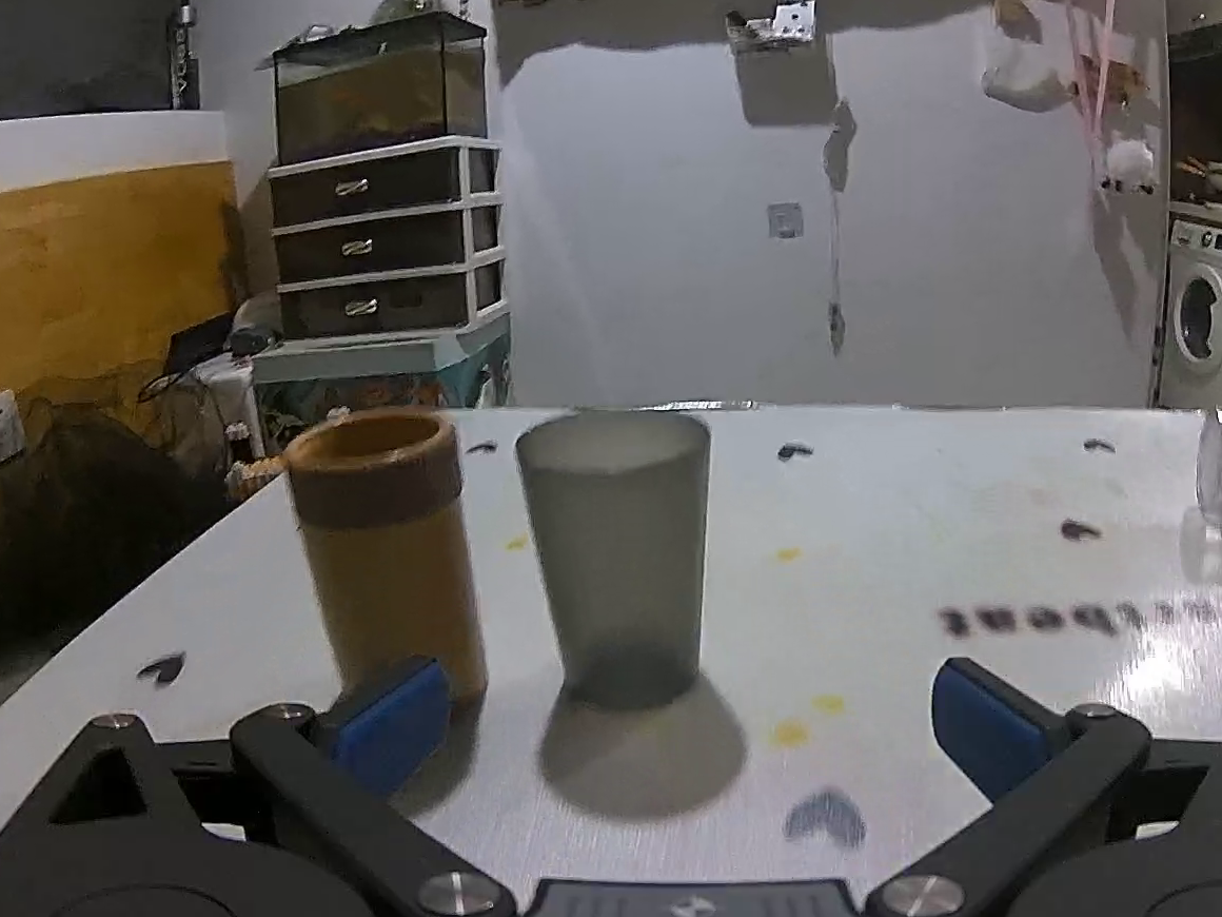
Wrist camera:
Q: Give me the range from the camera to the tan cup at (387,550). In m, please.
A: about 0.278m
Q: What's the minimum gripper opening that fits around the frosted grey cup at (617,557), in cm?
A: about 6.6cm
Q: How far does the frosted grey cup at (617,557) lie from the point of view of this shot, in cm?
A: about 29.0cm
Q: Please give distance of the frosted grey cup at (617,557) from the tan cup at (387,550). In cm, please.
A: about 8.7cm
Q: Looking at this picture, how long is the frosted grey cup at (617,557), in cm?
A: about 12.4cm
